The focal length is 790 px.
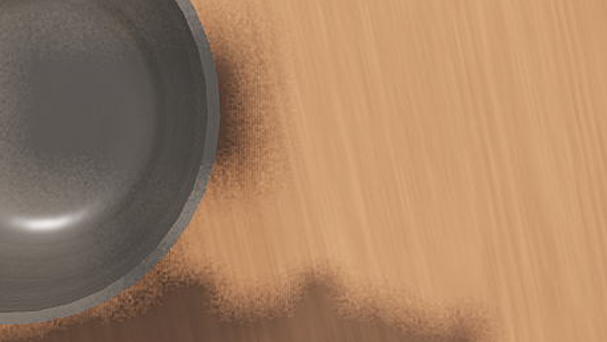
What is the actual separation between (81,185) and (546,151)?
13.0 cm

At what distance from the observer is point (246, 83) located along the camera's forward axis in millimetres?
220

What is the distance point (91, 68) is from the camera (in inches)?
8.51

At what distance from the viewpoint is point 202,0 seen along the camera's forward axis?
0.219 m

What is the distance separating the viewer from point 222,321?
0.736 feet

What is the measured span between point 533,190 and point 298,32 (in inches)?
3.12

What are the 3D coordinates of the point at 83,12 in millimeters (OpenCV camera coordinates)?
(-60, -43, 214)

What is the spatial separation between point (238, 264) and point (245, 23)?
0.222 feet

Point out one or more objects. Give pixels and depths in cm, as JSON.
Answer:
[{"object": "bowl", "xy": [32, 124], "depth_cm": 21.7}]

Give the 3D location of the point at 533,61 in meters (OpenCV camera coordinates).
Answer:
(0.064, -0.030, 0.219)

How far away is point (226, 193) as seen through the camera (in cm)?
22.2

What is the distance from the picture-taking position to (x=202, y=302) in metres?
0.224

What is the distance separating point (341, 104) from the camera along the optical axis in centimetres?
22.0

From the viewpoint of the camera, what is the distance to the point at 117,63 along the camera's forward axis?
216 millimetres

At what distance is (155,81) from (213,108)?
30 millimetres
